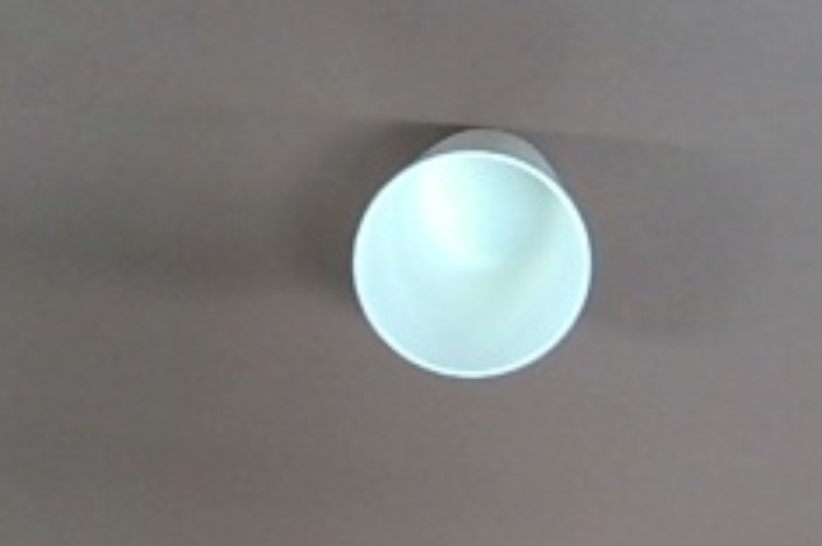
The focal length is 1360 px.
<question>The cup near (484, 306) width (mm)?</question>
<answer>78 mm</answer>
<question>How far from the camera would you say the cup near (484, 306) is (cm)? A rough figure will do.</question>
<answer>46 cm</answer>
